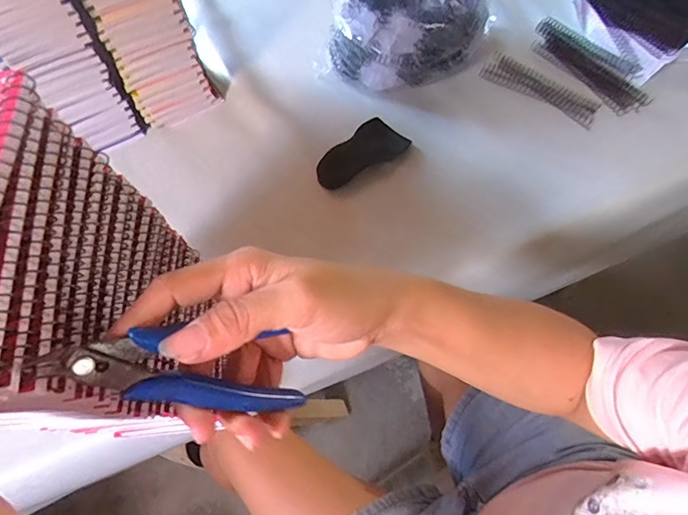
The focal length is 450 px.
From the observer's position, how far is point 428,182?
20.49 inches

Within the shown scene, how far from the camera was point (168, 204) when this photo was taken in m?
0.529

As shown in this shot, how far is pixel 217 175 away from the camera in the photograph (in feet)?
1.783

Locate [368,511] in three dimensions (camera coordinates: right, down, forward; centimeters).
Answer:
(2.6, 26.8, 47.4)

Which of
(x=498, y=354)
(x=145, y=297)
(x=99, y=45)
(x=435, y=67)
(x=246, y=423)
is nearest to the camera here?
(x=145, y=297)

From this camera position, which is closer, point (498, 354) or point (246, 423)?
point (246, 423)

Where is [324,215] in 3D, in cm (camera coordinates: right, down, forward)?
(-2.2, -4.7, 50.6)

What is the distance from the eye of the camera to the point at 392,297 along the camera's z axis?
0.229 m

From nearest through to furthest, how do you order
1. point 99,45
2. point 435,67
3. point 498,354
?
point 498,354 → point 99,45 → point 435,67

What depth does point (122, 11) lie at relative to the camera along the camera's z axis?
1.497 ft

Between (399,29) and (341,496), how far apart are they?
52.6 centimetres

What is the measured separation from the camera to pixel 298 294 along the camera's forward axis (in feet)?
0.640

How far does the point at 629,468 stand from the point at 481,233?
0.860ft

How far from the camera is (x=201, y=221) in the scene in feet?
1.684

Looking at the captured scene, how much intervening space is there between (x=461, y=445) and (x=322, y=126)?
1.443 feet

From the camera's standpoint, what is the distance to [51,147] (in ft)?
0.675

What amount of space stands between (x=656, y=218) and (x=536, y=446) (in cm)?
30.4

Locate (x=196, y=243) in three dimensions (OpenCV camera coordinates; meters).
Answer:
(-0.165, -0.016, 0.502)

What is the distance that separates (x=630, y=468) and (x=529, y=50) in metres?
0.543

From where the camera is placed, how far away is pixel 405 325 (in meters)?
0.248

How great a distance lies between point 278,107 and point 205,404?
0.457 m

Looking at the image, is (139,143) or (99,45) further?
(139,143)

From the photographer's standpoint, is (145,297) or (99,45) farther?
(99,45)
